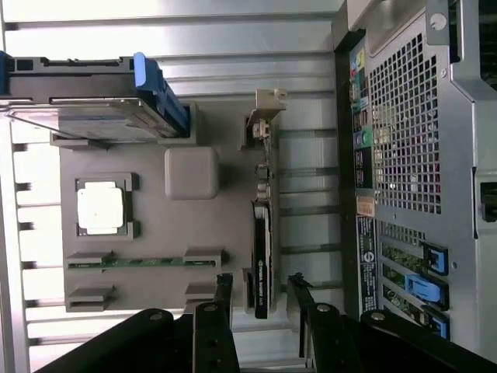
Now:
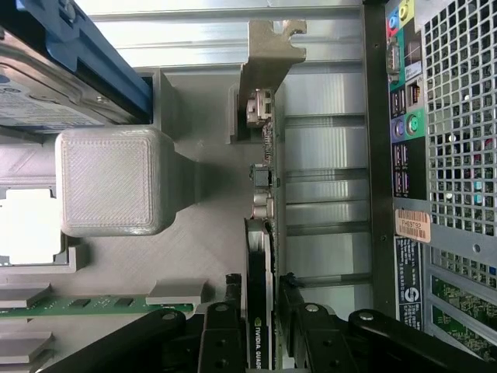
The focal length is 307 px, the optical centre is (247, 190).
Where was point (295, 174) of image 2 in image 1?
[286, 171]
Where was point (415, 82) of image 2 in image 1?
[365, 110]
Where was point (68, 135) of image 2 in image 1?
[172, 151]
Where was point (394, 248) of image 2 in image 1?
[356, 224]
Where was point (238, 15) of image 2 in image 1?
[243, 56]
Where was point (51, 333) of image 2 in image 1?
[113, 285]
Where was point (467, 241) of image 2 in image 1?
[390, 212]
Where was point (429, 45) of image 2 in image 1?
[372, 86]
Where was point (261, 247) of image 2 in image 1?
[262, 216]
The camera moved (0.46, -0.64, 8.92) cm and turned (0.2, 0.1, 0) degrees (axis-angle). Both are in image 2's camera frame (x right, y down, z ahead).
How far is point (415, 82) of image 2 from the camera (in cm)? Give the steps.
Match in image 1: (365, 110)
Lens distortion: small
Corrected for the turn = (365, 110) rotated by (-0.2, -0.1, 0) degrees = (364, 111)
Parallax in x = 364 - 415 = -51 px
Pixels from centre = 364 - 247 = 117 px
Depth = (focal length * move right - pixels from centre * move ahead) / parallax = (307 * 0.46 - 117 * 8.92) / (-51) = (141.22 - 1043.64) / (-51) = -902.42 / (-51) = 17.7 cm
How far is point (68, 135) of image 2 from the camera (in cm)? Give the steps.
Match in image 1: (172, 151)
Lens distortion: small
Corrected for the turn = (172, 151) rotated by (-0.2, -0.1, 0) degrees = (171, 152)
Parallax in x = 171 - 68 = 103 px
Pixels from centre = 171 - 247 = -76 px
Depth = (focal length * move right - pixels from centre * move ahead) / parallax = (307 * 0.46 - (-76) * 8.92) / 103 = (141.22 - (-677.92)) / 103 = 819.14 / 103 = 8.0 cm
